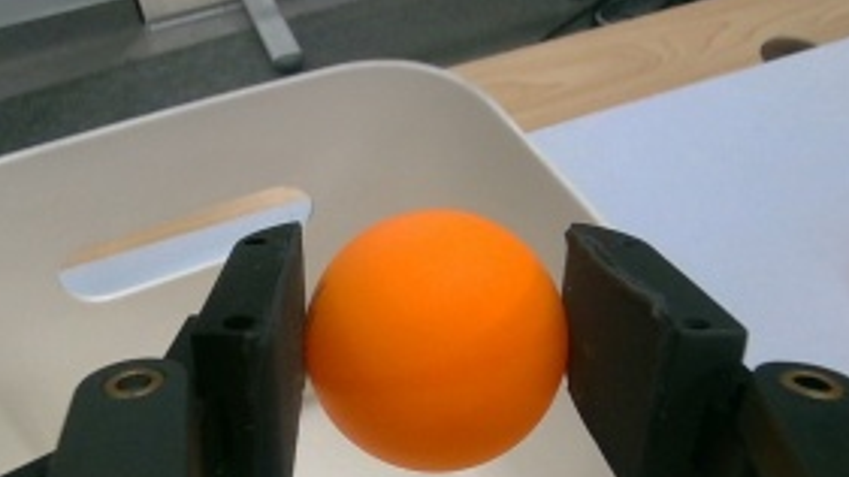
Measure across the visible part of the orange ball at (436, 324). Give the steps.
Real span ≈ 4.6 cm
Opposite edges: (436, 209), (436, 472)
Span in the image = 472 - 209 = 263 px
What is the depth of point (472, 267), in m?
0.104
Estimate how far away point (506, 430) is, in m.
0.107
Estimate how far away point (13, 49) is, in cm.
156.5
